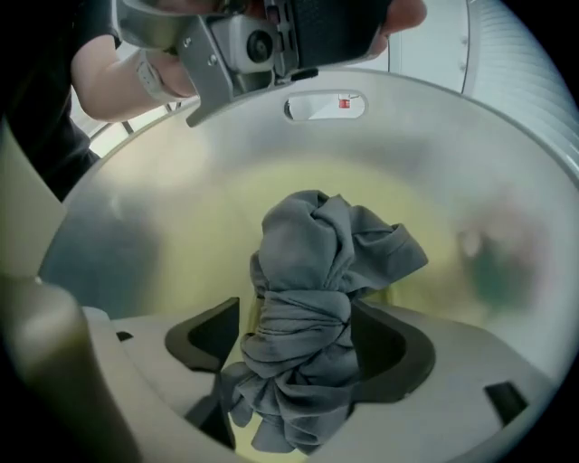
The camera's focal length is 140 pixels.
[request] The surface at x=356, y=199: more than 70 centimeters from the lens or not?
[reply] no
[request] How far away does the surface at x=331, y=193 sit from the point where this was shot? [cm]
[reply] 31.1 centimeters
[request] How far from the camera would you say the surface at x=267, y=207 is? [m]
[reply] 0.327 meters
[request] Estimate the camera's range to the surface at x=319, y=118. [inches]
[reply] 22.5 inches
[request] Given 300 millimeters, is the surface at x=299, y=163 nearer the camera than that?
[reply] no
